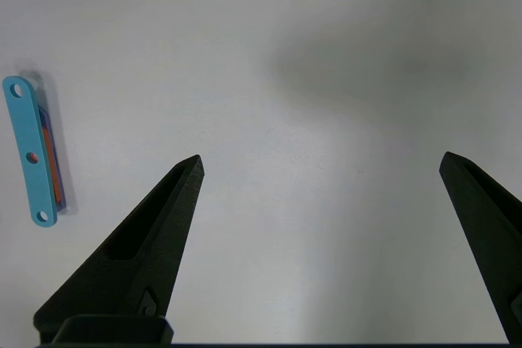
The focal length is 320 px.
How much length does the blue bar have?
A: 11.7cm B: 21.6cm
A
